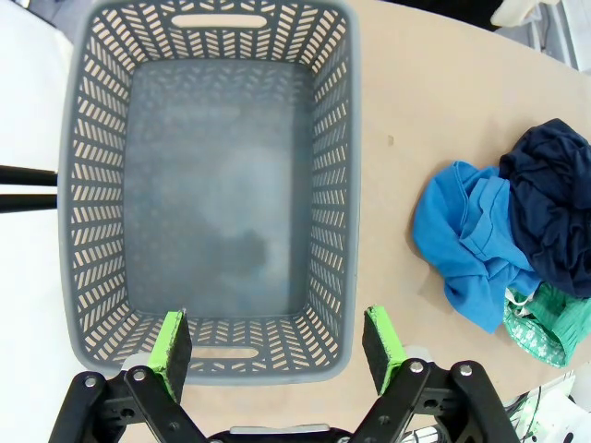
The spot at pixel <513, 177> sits 351mm from the camera.
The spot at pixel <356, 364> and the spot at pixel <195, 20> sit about 410mm from each other.
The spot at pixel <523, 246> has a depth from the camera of 330mm.
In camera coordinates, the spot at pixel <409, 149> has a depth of 372mm.
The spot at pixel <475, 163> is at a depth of 387mm.
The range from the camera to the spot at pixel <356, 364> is 383mm.
